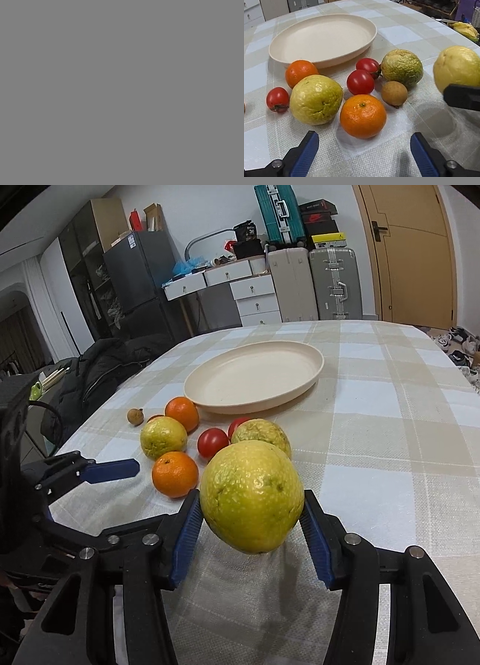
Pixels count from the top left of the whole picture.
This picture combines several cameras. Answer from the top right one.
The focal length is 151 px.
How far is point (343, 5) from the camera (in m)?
0.528
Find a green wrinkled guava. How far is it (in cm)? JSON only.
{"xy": [402, 68], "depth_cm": 18.4}
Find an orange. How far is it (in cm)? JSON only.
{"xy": [363, 116], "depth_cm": 14.2}
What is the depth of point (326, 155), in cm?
15.0
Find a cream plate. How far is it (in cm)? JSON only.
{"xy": [324, 40], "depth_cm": 31.3}
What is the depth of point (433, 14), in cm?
158.2
